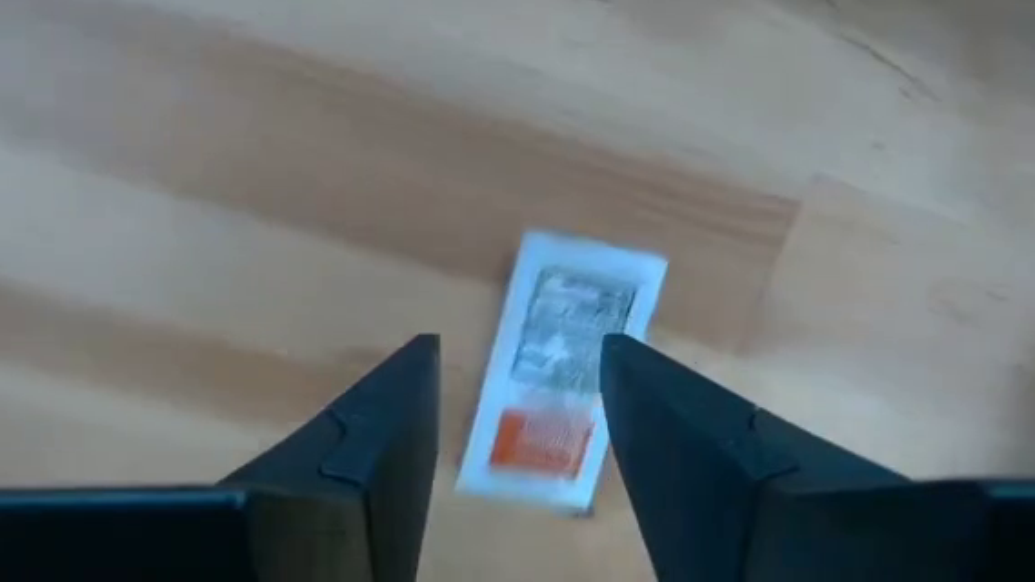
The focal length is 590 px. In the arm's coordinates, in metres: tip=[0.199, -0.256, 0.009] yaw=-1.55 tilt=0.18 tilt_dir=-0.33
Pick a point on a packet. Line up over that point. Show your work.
Packet: pixel (557, 370)
Going straight down, the gripper lands at: (514, 315)
Error right in the picture ≈ 0.011 m
Error up in the picture ≈ -0.013 m
Picture right, in the arm's axes = (cos(yaw), sin(yaw)) = (cos(-1.55), sin(-1.55)) = (0.021, -1.000)
Picture up, in the arm's axes = (-sin(yaw), cos(yaw)) = (1.000, 0.021)
Move = error right * picture right + error up * picture up = 0.011 * (0.021, -1.000) + (-0.013) * (1.000, 0.021) = (-0.013, -0.011) m
New position = tip + move = (0.199, -0.256) + (-0.013, -0.011) = (0.186, -0.267) m
Distance to move = sqrt((-0.013)^2 + (-0.011)^2) = 0.017 m
Lined up before moving (within 0.02 m)? 0.017 < 0.02, so yes
